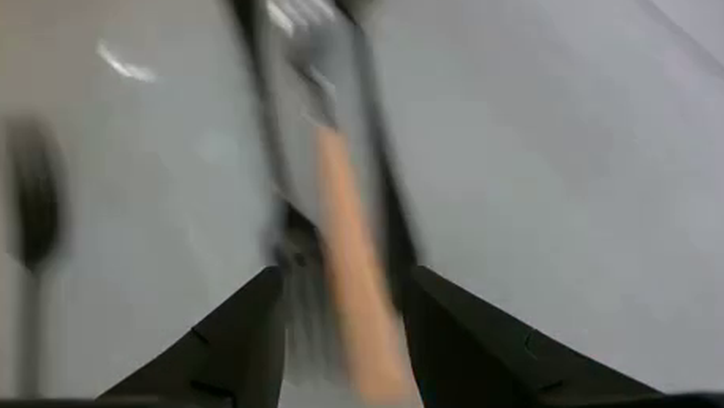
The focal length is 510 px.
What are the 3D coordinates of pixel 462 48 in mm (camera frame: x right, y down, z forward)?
(44, -69, 236)

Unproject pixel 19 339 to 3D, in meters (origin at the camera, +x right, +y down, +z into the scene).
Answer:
(-0.150, 0.060, 0.211)

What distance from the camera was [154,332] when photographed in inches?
8.30

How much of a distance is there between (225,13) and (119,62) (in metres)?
0.057

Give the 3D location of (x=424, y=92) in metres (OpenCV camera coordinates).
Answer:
(0.027, -0.049, 0.231)

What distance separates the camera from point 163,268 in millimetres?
217

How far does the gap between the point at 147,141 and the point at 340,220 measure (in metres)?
0.099

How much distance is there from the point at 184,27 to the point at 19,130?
9.4cm

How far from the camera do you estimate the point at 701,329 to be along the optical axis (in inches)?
8.17

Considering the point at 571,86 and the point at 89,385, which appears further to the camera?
the point at 571,86

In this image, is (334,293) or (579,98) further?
(579,98)

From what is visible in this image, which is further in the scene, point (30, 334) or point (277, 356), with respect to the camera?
point (30, 334)

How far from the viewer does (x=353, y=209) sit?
21.3cm

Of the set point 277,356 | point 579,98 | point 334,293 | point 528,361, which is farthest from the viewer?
point 579,98

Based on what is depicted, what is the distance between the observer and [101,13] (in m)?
0.246

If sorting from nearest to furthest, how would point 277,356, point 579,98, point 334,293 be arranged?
1. point 277,356
2. point 334,293
3. point 579,98

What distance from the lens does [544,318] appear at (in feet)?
0.686

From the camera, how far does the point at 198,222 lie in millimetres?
221

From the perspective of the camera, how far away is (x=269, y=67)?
0.235 metres

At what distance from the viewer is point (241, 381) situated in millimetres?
62

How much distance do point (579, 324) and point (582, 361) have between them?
0.497 ft

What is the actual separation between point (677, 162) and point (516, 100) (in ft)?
0.221

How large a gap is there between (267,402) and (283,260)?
13.4 cm
